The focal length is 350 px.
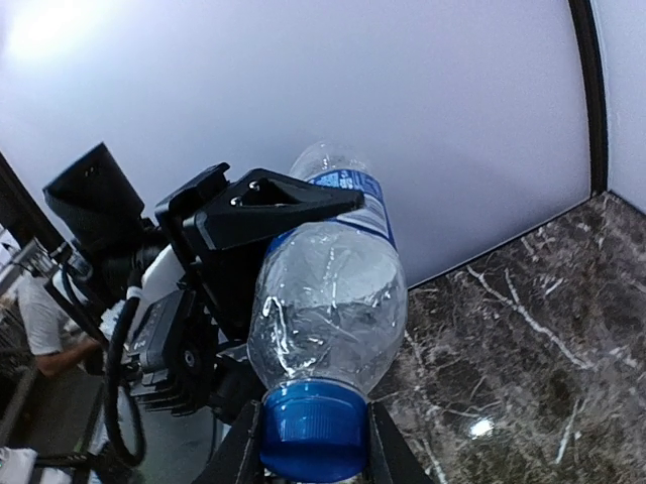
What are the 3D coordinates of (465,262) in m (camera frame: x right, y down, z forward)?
(0.295, 0.038, 0.627)

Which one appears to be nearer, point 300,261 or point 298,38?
point 300,261

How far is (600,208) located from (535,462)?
0.48m

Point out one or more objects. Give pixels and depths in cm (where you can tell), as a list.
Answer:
- clear blue-labelled bottle [328, 304]
- dark blue cap [314, 425]: 7.8 cm

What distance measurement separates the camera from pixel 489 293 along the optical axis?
1.642 feet

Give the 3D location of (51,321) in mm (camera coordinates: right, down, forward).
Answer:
(-1014, 304, 1052)

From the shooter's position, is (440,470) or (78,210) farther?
(440,470)

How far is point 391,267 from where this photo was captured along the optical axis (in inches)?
5.17

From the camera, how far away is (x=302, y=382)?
0.09 metres

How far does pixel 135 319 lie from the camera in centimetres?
13.9

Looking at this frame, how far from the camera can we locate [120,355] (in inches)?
4.65

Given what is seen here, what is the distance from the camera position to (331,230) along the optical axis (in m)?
0.14

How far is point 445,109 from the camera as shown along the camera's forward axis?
18.61 inches

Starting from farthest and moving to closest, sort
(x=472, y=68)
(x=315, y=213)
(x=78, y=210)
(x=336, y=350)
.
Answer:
(x=472, y=68) → (x=78, y=210) → (x=315, y=213) → (x=336, y=350)

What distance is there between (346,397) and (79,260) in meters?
0.26

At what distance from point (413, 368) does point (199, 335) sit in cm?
40.0

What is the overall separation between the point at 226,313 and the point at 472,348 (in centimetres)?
39.4

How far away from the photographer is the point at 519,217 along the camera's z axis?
1.927ft
